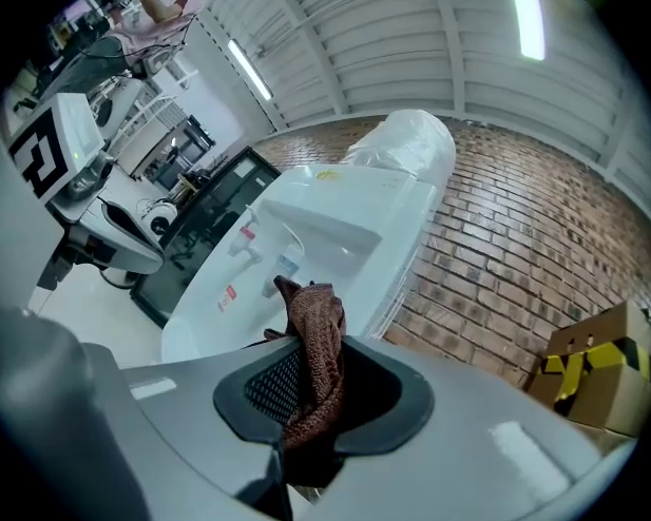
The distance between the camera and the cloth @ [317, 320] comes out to 9.6 cm.
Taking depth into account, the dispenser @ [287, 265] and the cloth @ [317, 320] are 7.2 cm apart.
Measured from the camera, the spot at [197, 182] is 169.9 cm away.
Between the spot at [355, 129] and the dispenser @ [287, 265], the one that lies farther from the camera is the spot at [355, 129].
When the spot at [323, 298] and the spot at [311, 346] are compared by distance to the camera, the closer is the spot at [311, 346].
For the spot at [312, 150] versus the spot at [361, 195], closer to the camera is the spot at [361, 195].
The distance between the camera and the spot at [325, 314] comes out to 9.8 cm.
